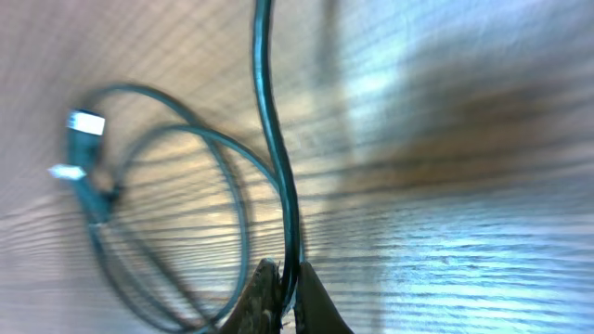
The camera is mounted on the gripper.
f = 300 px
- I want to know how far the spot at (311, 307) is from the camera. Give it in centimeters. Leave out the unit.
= 6.6
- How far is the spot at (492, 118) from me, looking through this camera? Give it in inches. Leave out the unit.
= 3.7
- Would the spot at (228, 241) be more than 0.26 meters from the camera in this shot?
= Nope
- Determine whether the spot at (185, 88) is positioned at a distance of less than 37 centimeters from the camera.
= Yep
